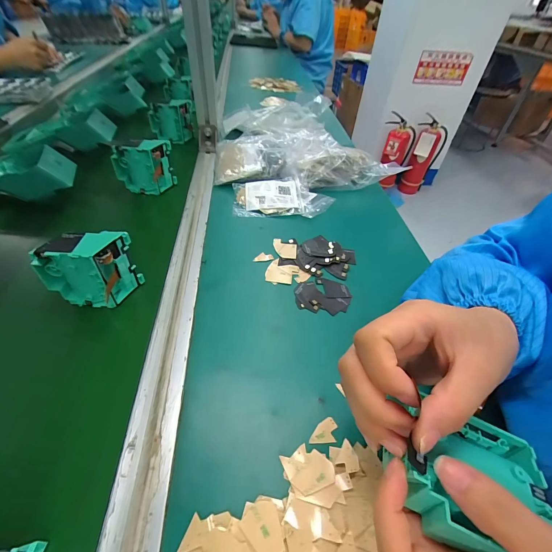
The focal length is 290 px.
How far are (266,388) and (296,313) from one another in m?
0.090

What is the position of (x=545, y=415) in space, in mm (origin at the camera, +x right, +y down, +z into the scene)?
(186, 96, 201)

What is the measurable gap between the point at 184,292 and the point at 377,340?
0.235 metres

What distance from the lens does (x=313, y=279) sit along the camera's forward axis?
0.353m

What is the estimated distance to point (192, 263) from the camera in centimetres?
35.8

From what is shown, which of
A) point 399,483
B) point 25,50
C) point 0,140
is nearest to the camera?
point 399,483

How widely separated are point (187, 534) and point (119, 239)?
24.4cm

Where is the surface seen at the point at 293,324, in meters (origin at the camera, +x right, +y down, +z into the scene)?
(0.019, 0.051, 0.309)

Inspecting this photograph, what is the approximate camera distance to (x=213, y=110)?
0.573 meters

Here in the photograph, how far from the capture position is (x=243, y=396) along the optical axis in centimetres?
25.3

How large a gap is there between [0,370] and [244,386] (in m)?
0.728

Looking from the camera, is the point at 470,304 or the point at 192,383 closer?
the point at 470,304

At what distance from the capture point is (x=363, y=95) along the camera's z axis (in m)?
1.897

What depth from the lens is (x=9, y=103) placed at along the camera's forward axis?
690mm

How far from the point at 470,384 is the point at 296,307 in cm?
19.0

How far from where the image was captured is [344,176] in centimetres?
50.9

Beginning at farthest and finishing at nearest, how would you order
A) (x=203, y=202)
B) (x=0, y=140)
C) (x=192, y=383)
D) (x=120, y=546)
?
(x=0, y=140), (x=203, y=202), (x=192, y=383), (x=120, y=546)

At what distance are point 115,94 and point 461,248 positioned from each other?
2.533ft

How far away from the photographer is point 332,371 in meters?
0.269

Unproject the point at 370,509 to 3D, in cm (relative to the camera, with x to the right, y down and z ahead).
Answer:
(6.4, 15.8, 19.8)

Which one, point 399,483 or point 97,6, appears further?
point 97,6

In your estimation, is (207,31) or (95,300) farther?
(207,31)

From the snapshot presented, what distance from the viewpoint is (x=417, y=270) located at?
368 millimetres
